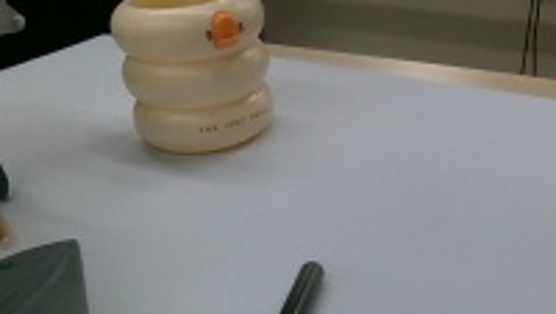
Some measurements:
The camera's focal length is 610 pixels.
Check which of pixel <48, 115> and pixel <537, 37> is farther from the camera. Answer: pixel <537, 37>
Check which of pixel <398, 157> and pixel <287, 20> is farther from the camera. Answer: pixel <287, 20>
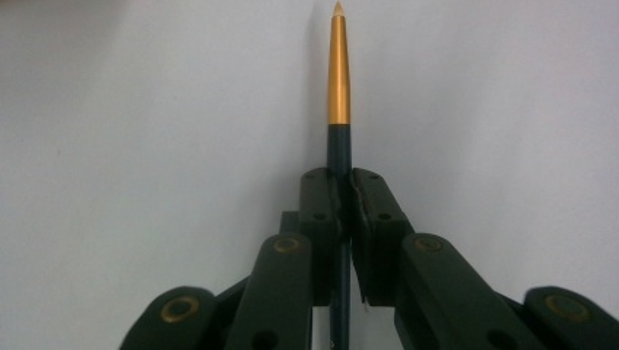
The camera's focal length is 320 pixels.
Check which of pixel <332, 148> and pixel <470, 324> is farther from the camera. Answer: pixel <332, 148>
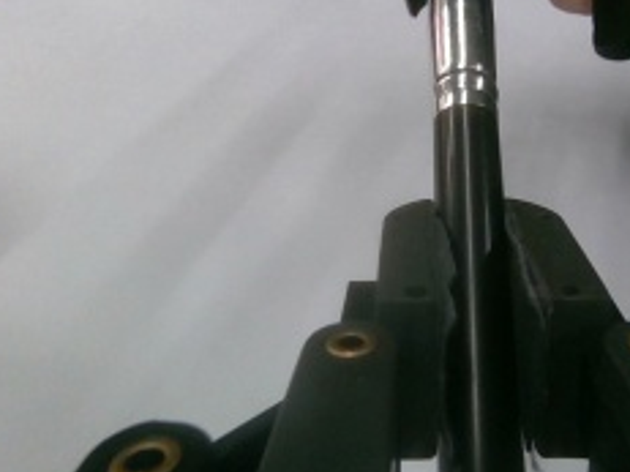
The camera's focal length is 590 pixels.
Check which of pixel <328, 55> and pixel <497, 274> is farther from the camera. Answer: pixel <328, 55>
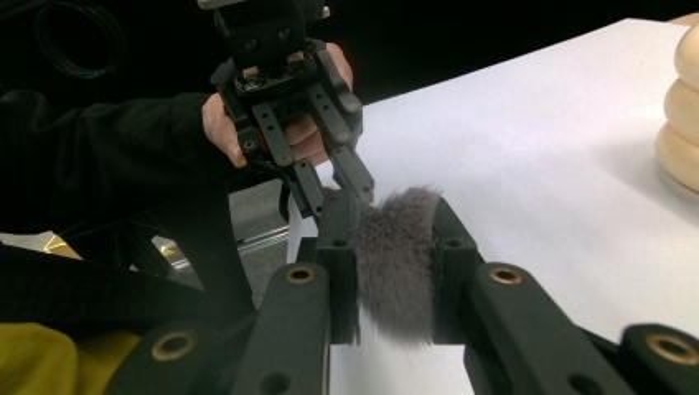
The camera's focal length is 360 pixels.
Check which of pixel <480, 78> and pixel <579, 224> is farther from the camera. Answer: pixel <480, 78>
